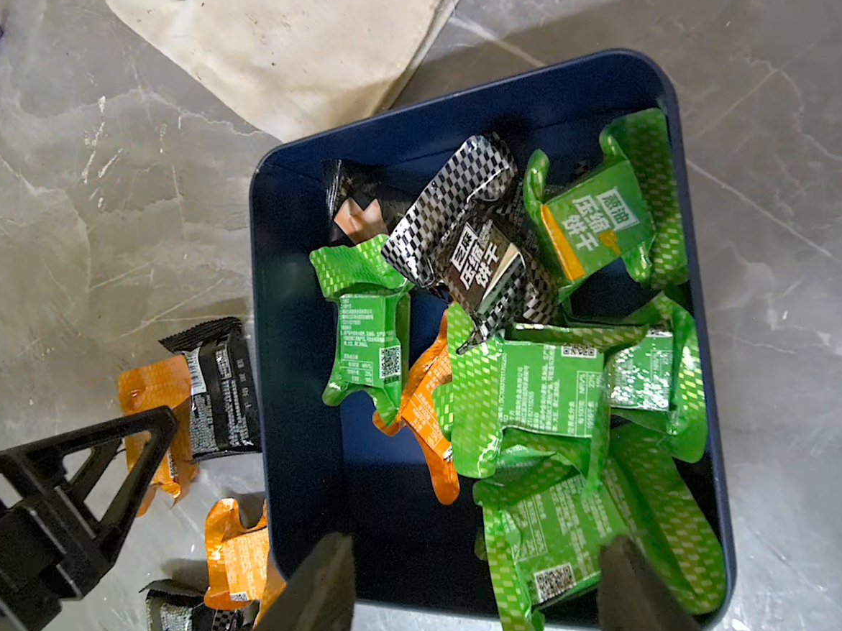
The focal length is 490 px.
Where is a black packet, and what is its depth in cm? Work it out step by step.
Position in the image: (225, 422)
Opposite edges: (198, 325), (236, 453)
Size in the image = √((236 - 198)² + (453 - 325)²) = 134 px
Real size ≈ 7.5 cm
Depth = focal length · real size / size in the image = 490 · 7.5 / 134 = 27.4 cm
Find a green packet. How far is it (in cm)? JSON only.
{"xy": [359, 281], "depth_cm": 25.1}
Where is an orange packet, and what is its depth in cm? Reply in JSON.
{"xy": [153, 386], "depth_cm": 31.9}
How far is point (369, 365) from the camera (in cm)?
23.7
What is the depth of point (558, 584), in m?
0.167
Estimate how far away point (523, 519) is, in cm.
18.3
